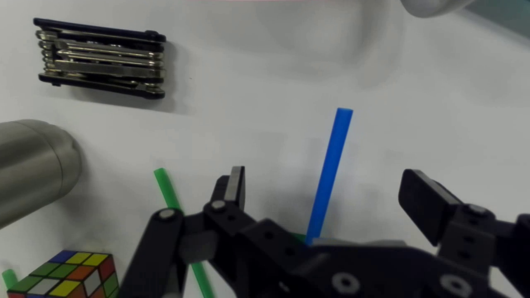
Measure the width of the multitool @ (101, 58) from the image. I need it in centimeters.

4.1

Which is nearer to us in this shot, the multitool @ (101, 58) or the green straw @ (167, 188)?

multitool

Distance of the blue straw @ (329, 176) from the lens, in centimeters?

15.5

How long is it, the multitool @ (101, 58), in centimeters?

8.3

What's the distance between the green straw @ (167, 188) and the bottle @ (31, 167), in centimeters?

9.2

